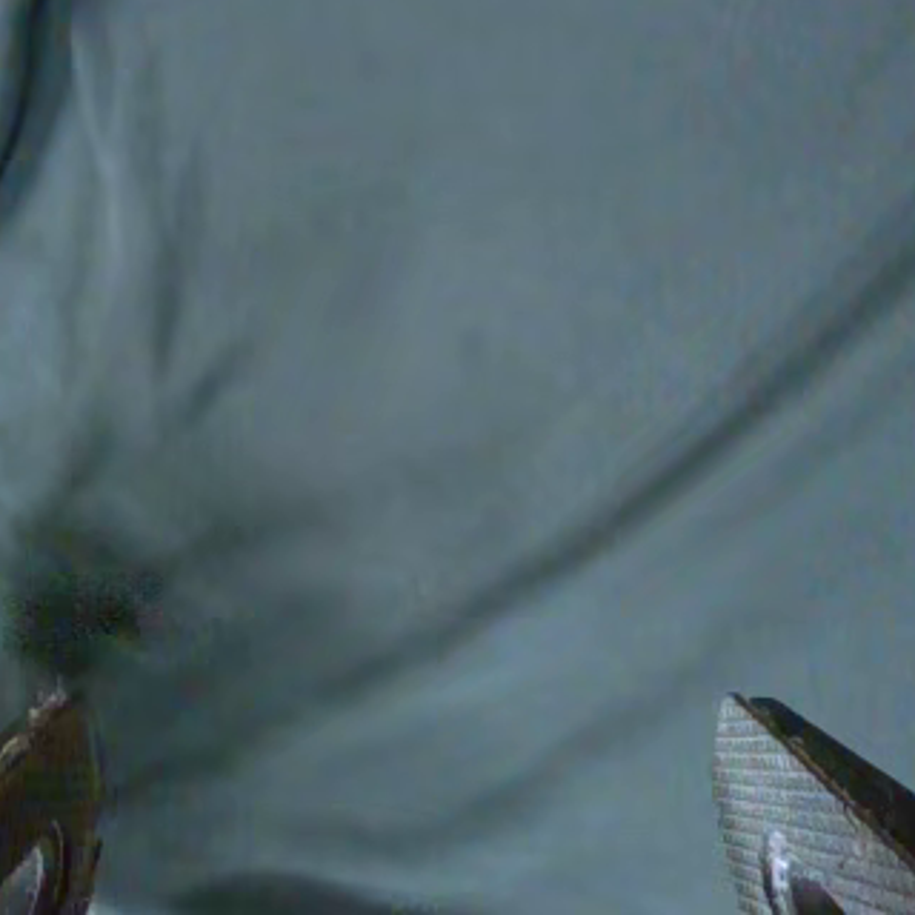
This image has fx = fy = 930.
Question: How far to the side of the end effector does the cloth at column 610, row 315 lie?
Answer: 47 mm to the right

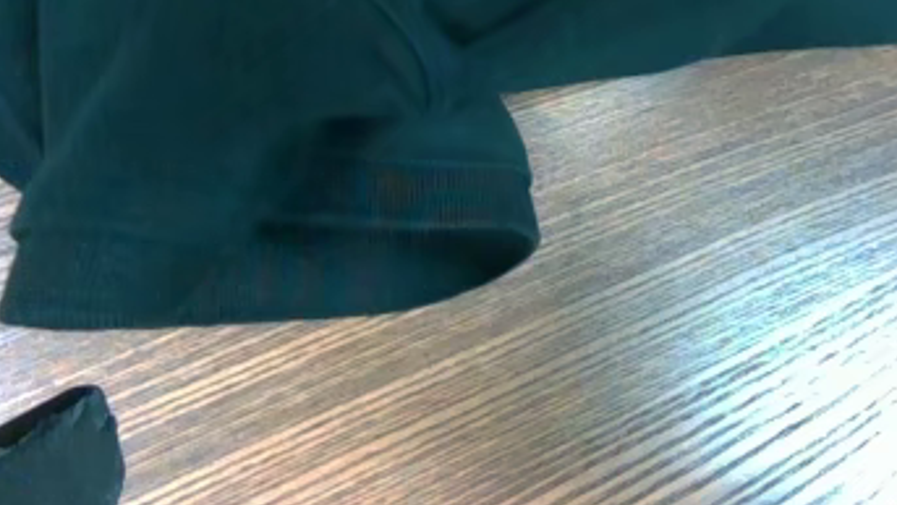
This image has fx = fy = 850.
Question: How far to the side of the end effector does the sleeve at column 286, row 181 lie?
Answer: 58 mm to the left

